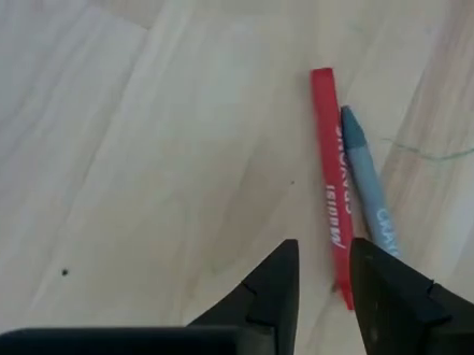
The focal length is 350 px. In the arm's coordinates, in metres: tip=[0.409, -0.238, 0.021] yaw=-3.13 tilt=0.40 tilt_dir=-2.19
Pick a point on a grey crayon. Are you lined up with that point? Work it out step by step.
Grey crayon: pixel (378, 219)
Spot straight below the gripper: (306, 248)
Offset right in the image: about 0.025 m
Offset up in the image: about 0.011 m
Image right, in the arm's axes = (cos(yaw), sin(yaw)) = (cos(-3.13), sin(-3.13)) = (-1.000, -0.012)
Image up, in the arm's axes = (-sin(yaw), cos(yaw)) = (0.012, -1.000)
Move = offset right * image right + offset up * image up = 0.025 * (-1.000, -0.012) + 0.011 * (0.012, -1.000) = (-0.025, -0.011) m
New position = tip + move = (0.409, -0.238) + (-0.025, -0.011) = (0.384, -0.249) m
Length of the move = sqrt((-0.025)^2 + (-0.011)^2) = 0.027 m
Lined up (within 0.02 m)? 0.027 >= 0.02, so no
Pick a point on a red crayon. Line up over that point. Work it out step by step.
Red crayon: pixel (326, 105)
Spot straight below the gripper: (306, 248)
Offset right in the image: about 0.006 m
Offset up in the image: about 0.050 m
Image right, in the arm's axes = (cos(yaw), sin(yaw)) = (cos(-3.13), sin(-3.13)) = (-1.000, -0.012)
Image up, in the arm's axes = (-sin(yaw), cos(yaw)) = (0.012, -1.000)
Move = offset right * image right + offset up * image up = 0.006 * (-1.000, -0.012) + 0.050 * (0.012, -1.000) = (-0.005, -0.050) m
New position = tip + move = (0.409, -0.238) + (-0.005, -0.050) = (0.404, -0.288) m
Length of the move = sqrt((-0.005)^2 + (-0.050)^2) = 0.050 m
Lined up to begin with (within 0.02 m)? 0.050 >= 0.02, so no
